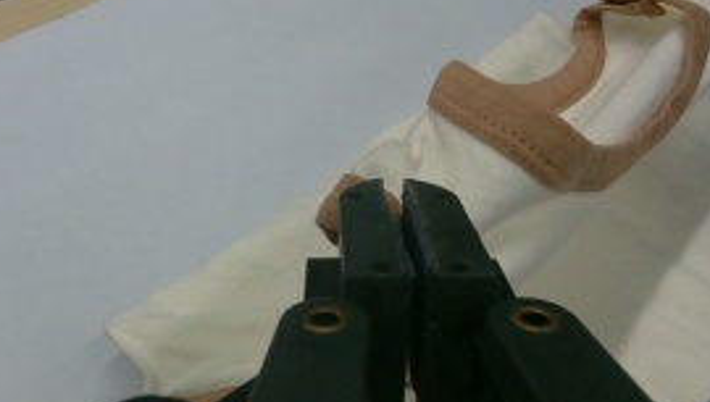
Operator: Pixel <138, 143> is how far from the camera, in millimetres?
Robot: About 276 mm.
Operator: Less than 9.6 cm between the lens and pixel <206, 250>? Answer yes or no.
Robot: No.
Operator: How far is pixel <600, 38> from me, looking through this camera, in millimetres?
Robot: About 197 mm.
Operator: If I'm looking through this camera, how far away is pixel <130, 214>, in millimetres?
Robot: About 246 mm.
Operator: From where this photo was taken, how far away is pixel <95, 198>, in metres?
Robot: About 0.252 m.
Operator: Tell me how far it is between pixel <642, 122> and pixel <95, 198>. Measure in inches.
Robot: About 8.6 in.
